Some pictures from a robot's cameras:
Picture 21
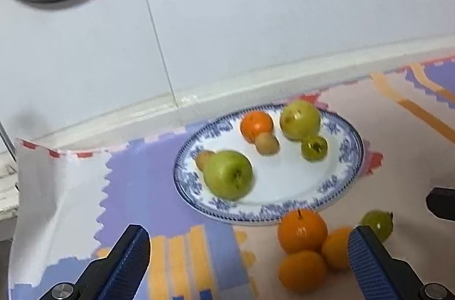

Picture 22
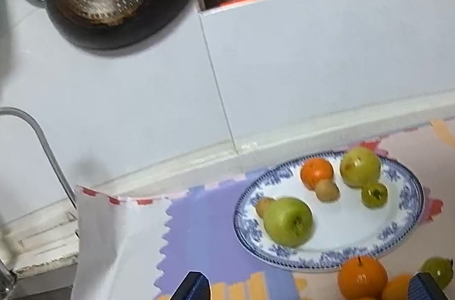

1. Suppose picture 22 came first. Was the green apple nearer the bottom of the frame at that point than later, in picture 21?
yes
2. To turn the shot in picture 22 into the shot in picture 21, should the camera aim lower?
yes
